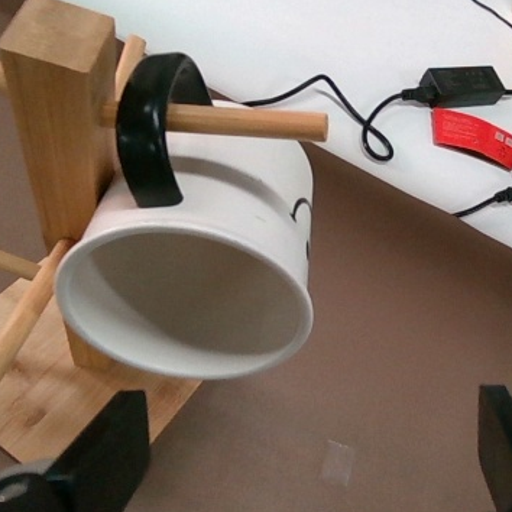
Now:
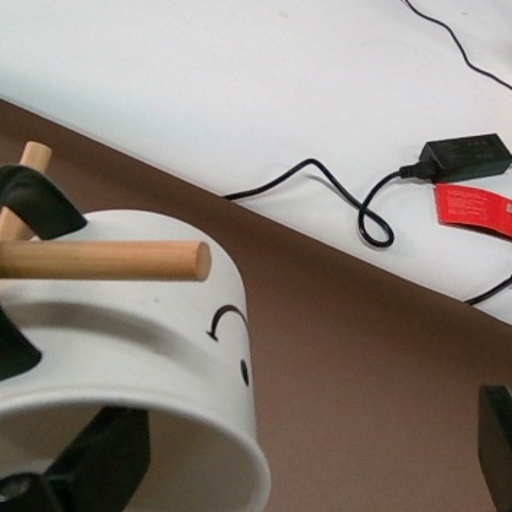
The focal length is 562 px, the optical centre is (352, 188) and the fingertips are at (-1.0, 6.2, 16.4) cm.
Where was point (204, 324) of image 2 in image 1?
[290, 206]
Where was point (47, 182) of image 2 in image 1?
[196, 68]
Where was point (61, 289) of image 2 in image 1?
[201, 148]
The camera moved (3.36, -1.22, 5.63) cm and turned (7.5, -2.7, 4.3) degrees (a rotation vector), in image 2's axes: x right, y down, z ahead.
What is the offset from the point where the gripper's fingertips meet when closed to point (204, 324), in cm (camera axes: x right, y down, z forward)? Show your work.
Same point in image 1: (290, 206)
Lens distortion: small
With the camera's turn undone = (290, 206) rotated by (-7.5, 2.7, -4.3) degrees = (320, 284)
Disparity in x = 320 - 204 = 116 px
Pixels from centre = 320 - 352 = -32 px
Depth = (focal length * move right - pixels from centre * move ahead) / disparity = (562 * 3.36 - (-32) * 5.63) / 116 = (1888.32 - (-180.16)) / 116 = 2068.48 / 116 = 17.8 cm
Right of the camera = (x - centre x) * depth / focal length = (204 - 352) * 17.8 / 562 = -4.7 cm
Down from the camera = (y - centre y) * depth / focal length = (324 - 188) * 17.8 / 562 = 4.3 cm
From the fingertips = (right, down, depth) - fingertips = (-4.7, 4.3, 17.8) - (-1.0, 6.2, 16.4) = (-3.7, -1.9, 1.4) cm
Between the fingers? no
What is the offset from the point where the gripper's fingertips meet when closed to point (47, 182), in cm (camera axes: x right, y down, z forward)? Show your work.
Same point in image 1: (196, 68)
Lens distortion: small
With the camera's turn undone = (196, 68) rotated by (-7.5, 2.7, -4.3) degrees = (221, 155)
Disparity in x = 221 - 47 = 174 px
Pixels from centre = 221 - 352 = -131 px
Depth = (focal length * move right - pixels from centre * move ahead) / disparity = (562 * 3.36 - (-131) * 5.63) / 174 = (1888.32 - (-737.53)) / 174 = 2625.85 / 174 = 15.1 cm
Right of the camera = (x - centre x) * depth / focal length = (47 - 352) * 15.1 / 562 = -8.2 cm
Down from the camera = (y - centre y) * depth / focal length = (182 - 188) * 15.1 / 562 = -0.2 cm
From the fingertips = (right, down, depth) - fingertips = (-8.2, -0.2, 15.1) - (-1.0, 6.2, 16.4) = (-7.2, -6.4, -1.3) cm
Between the fingers? no
